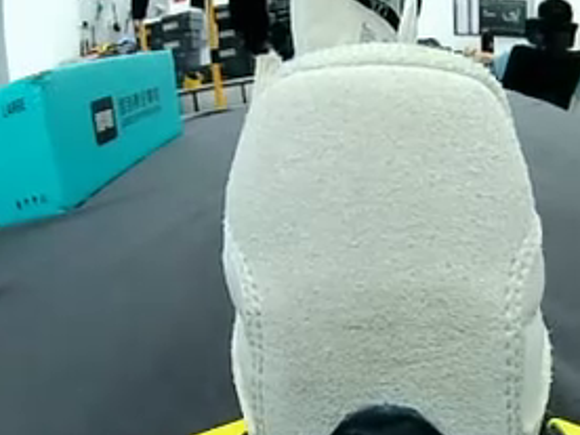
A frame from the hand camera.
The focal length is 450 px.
**What depth would a depth sensor at the camera report for pixel 356,5? Reply in plain English.**
It's 0.148 metres away.

**Pixel 339,280 — depth? Reply in plain English.**
Maybe 0.067 metres.

**I want to know how far pixel 204,249 is from the camera. Reply in plain English.**
0.302 metres from the camera.

